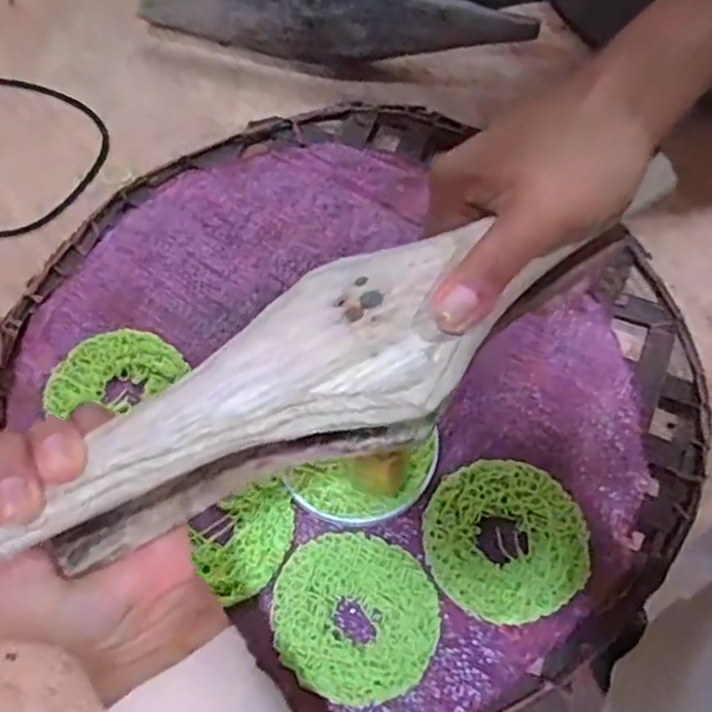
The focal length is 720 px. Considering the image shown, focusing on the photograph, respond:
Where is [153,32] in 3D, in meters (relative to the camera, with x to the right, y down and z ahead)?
(-0.149, -0.237, 0.531)

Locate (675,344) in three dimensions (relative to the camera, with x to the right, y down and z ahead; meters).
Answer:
(0.186, -0.007, 0.432)

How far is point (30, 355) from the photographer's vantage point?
41.1 cm

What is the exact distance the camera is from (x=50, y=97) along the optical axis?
50.3cm

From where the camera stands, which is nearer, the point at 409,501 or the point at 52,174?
the point at 409,501

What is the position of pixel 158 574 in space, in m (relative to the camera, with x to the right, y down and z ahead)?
(-0.078, 0.086, 0.280)

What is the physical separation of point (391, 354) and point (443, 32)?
0.31 meters

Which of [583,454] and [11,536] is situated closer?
[11,536]

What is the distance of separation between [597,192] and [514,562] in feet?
0.64

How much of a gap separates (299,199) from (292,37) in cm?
11.8

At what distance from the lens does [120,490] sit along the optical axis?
0.23 meters

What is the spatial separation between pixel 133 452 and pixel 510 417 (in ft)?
0.77

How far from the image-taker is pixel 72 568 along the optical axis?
10.25 inches

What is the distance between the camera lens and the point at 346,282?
0.871ft

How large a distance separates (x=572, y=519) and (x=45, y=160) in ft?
1.32

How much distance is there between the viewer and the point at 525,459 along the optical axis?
39.6 cm

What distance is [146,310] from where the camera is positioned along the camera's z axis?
0.43m

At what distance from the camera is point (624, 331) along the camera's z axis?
44.2cm

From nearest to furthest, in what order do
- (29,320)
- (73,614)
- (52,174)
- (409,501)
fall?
(73,614) → (409,501) → (29,320) → (52,174)

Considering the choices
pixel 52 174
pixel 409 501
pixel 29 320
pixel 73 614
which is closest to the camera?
pixel 73 614

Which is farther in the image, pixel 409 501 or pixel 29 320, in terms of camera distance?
pixel 29 320

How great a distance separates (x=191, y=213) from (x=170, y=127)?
83 mm

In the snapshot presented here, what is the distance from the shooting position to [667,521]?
38.7 centimetres
